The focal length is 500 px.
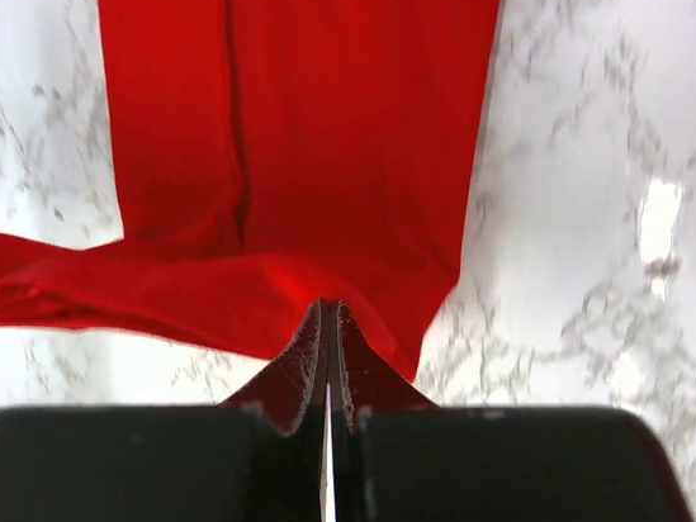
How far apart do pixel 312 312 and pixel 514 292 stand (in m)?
0.142

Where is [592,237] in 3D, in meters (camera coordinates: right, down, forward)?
(0.109, -0.011, 0.222)

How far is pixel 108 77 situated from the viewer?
310 mm

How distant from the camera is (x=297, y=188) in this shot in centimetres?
27.6

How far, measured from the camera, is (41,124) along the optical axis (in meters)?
0.360

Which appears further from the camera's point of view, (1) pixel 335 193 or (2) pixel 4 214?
(2) pixel 4 214

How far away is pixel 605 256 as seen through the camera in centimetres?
22.2

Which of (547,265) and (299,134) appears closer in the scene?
(547,265)

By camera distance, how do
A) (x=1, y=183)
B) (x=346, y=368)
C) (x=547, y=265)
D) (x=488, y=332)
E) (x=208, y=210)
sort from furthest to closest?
(x=1, y=183) → (x=208, y=210) → (x=488, y=332) → (x=547, y=265) → (x=346, y=368)

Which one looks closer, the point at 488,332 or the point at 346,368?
the point at 346,368

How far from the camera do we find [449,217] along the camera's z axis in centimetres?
24.2

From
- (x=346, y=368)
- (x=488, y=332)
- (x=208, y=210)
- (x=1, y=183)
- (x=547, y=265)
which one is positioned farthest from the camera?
(x=1, y=183)

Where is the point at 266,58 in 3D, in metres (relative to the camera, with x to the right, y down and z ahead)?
(-0.043, -0.108, 0.260)

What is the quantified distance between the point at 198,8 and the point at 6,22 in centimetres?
18.8

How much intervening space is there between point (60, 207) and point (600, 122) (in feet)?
1.208

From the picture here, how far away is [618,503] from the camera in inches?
1.21

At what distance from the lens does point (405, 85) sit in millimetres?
234

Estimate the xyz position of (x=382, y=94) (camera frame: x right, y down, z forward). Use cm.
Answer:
(1.7, -8.1, 24.0)

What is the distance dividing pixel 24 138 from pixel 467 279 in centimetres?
34.8

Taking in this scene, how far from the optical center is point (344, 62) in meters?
0.243

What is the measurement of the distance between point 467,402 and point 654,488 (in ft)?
0.822

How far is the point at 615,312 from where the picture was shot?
22.6 cm

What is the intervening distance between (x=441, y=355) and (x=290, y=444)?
23.5cm
